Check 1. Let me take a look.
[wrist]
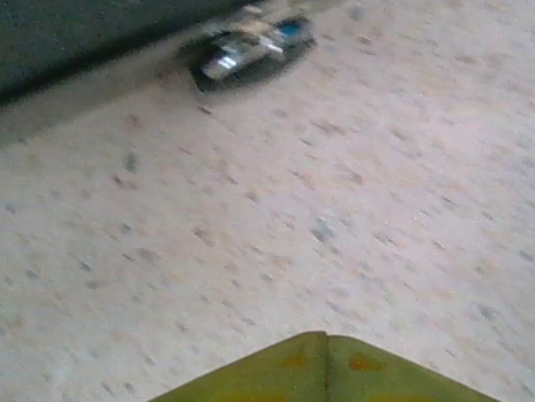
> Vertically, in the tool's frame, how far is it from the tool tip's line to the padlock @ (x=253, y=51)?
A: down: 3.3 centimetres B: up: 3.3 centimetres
B
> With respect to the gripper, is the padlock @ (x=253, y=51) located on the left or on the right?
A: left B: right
A
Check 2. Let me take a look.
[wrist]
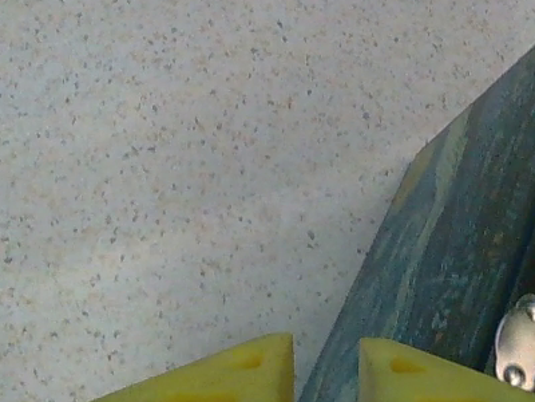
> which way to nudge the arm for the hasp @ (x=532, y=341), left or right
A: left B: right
B
